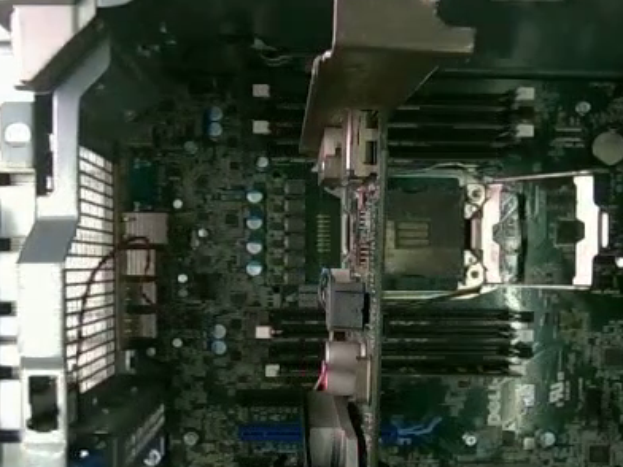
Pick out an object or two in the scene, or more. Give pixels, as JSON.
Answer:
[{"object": "gpu", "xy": [352, 337]}]

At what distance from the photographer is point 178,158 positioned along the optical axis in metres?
0.367

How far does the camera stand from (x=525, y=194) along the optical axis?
0.368m

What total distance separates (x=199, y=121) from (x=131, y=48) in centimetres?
10.4

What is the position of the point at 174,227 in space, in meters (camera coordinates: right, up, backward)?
(-0.080, 0.003, -0.365)

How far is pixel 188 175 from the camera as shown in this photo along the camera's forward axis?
0.367 metres

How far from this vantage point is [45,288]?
0.698ft

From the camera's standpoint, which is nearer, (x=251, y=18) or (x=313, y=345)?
(x=251, y=18)

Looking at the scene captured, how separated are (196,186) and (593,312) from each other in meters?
0.245

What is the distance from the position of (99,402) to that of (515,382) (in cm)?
23.4

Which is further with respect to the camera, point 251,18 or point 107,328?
point 107,328

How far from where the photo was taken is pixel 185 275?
35.4 centimetres

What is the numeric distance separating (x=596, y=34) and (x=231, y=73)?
19.0cm

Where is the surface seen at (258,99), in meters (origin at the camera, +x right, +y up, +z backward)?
(-0.030, 0.074, -0.358)

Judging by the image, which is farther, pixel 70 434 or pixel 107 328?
pixel 107 328

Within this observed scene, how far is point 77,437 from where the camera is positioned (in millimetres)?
252

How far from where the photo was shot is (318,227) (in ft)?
1.199

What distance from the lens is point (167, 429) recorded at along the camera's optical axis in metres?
0.358
